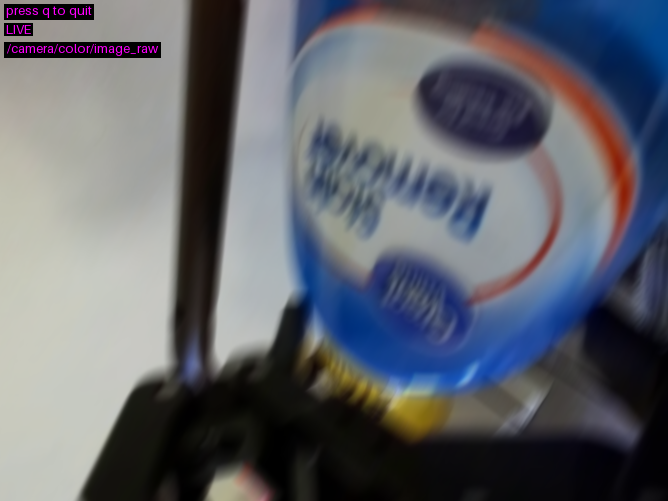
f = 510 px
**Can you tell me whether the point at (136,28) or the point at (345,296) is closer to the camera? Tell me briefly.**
I'd say the point at (345,296).

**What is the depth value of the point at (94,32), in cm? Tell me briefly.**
41.6 centimetres or so.

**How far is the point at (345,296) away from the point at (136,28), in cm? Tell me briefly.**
I get 39.2 centimetres.

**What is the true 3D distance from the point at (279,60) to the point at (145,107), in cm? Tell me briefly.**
Approximately 15.2 centimetres.

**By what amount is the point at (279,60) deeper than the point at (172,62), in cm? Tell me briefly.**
The gap is 7.5 centimetres.

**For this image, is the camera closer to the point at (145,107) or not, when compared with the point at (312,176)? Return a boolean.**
False

